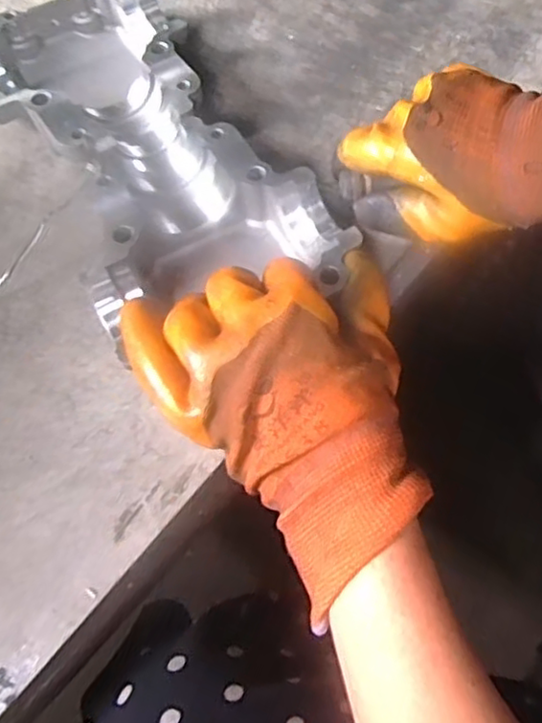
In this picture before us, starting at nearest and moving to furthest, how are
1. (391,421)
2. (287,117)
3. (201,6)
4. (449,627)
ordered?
(449,627) < (391,421) < (287,117) < (201,6)

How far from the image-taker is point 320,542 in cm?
27.9

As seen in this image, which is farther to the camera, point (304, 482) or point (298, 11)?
point (298, 11)

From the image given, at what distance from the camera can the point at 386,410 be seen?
11.43 inches

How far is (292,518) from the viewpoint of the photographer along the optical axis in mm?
292

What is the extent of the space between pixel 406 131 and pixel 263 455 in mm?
171

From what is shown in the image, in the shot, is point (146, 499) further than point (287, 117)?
No

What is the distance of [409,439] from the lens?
0.789 meters

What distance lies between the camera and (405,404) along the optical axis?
2.643 ft

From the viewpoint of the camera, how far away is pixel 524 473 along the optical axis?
0.770m

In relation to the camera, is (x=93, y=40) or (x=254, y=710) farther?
(x=93, y=40)

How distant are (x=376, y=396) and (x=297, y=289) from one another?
0.060 meters

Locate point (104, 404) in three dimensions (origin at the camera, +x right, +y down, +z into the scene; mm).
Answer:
(-84, 19, 358)

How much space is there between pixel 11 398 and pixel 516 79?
0.401 metres

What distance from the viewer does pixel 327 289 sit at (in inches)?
12.78

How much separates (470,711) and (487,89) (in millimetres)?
268

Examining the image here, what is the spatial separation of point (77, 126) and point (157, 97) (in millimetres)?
51

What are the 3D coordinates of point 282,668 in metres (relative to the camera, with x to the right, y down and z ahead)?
(0.009, 0.144, 0.341)

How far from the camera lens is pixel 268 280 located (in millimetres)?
303

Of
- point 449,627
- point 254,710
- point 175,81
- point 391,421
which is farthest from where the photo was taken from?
point 175,81

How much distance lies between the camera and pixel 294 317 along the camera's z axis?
281 mm

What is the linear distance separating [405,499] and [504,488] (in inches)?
21.62

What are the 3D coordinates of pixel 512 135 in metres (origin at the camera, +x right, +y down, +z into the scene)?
(0.118, -0.110, 0.284)
